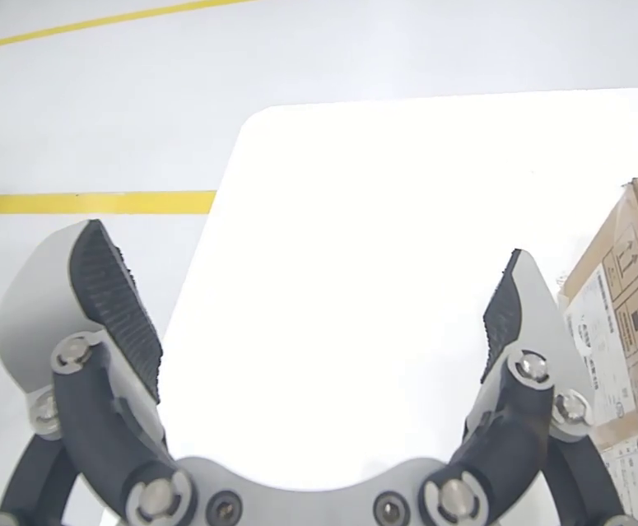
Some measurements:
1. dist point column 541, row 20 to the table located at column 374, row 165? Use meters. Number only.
1.617
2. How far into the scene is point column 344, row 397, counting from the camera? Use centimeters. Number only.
36.9
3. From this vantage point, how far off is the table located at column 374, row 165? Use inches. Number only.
19.4
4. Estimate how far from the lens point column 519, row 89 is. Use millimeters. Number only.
1370
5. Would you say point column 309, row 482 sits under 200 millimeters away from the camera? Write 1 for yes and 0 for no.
0
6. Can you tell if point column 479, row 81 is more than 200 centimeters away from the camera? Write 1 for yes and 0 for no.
0
